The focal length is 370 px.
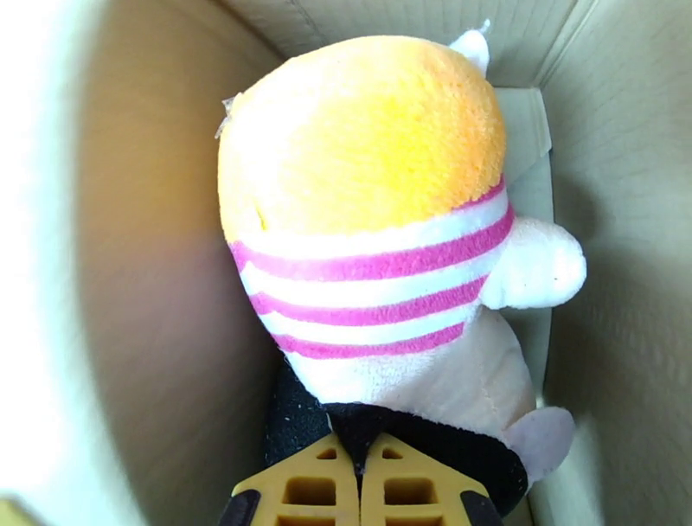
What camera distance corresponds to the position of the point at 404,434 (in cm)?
8.3

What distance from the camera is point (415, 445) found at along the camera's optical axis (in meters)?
0.083

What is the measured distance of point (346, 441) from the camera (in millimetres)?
77

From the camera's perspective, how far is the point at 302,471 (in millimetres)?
68

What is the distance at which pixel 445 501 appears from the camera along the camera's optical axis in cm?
5.7

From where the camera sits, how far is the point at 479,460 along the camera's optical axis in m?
0.081

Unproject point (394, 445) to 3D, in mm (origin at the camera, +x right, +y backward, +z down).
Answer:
(9, -80, 44)

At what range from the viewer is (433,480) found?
0.213 feet

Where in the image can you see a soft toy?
(372,173)

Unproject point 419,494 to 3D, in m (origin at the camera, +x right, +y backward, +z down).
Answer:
(0.014, -0.069, 0.052)

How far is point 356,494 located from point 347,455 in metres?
0.015

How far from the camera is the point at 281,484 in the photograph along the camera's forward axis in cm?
6.3

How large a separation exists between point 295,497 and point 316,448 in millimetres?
14

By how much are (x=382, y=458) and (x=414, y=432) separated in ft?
0.042
